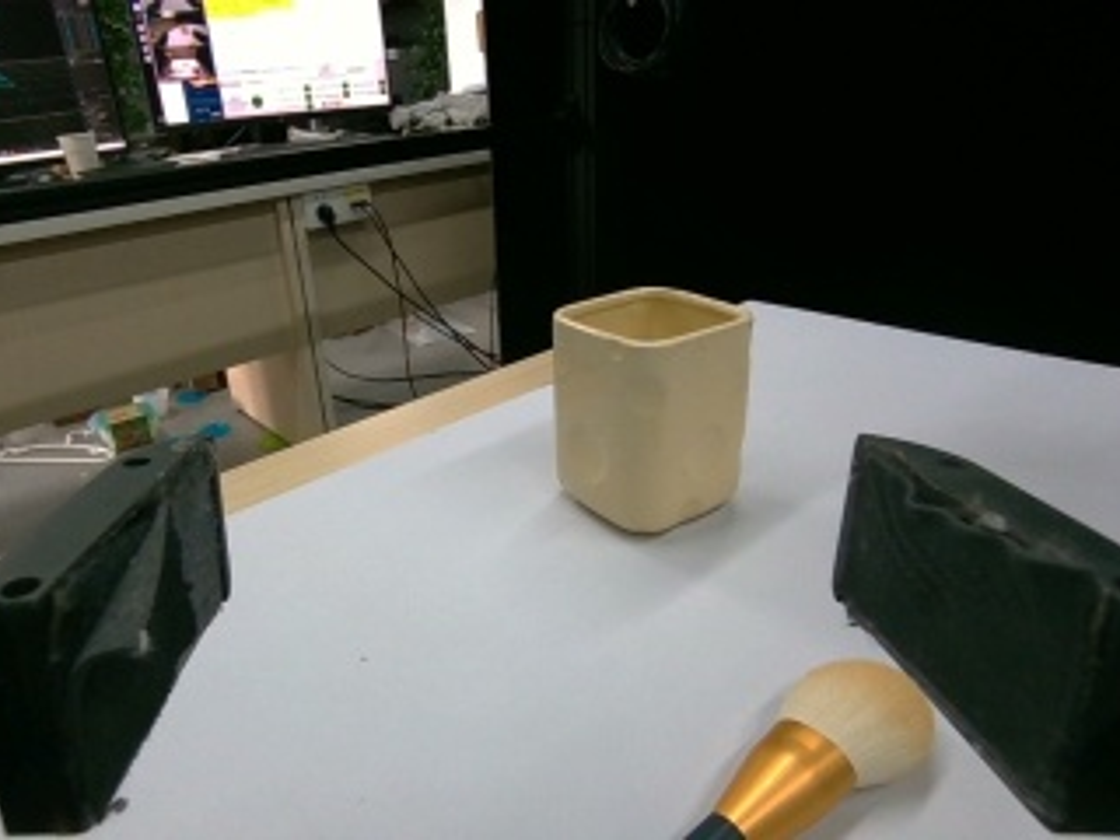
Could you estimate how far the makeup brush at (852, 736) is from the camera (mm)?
250 millimeters

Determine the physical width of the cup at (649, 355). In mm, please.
99 millimeters

